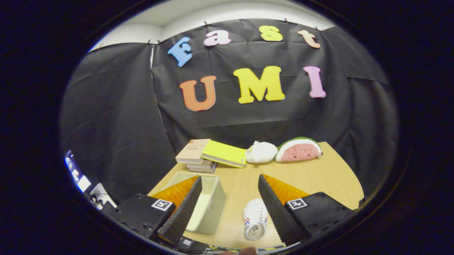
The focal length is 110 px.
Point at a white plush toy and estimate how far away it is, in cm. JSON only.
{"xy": [261, 151], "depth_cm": 58.5}
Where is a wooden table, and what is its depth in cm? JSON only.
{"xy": [319, 176], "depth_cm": 38.6}
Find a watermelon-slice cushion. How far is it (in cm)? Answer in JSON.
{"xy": [299, 149], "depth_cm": 53.2}
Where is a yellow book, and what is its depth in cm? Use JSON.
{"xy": [225, 153], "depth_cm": 63.1}
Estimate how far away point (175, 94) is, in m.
0.85
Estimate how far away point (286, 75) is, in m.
0.68
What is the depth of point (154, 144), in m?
0.87
